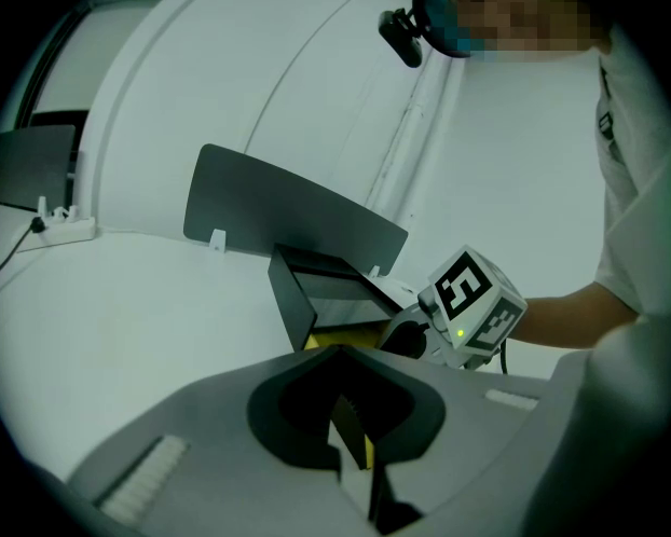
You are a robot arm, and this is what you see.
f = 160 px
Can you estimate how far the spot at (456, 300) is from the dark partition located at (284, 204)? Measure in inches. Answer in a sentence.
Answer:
That's roughly 16.9 inches.
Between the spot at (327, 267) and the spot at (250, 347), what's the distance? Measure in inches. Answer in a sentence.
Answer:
It's about 8.7 inches.
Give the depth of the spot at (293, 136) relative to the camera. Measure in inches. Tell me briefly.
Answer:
About 17.1 inches.
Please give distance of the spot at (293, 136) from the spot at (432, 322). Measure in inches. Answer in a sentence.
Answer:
My estimate is 24.2 inches.
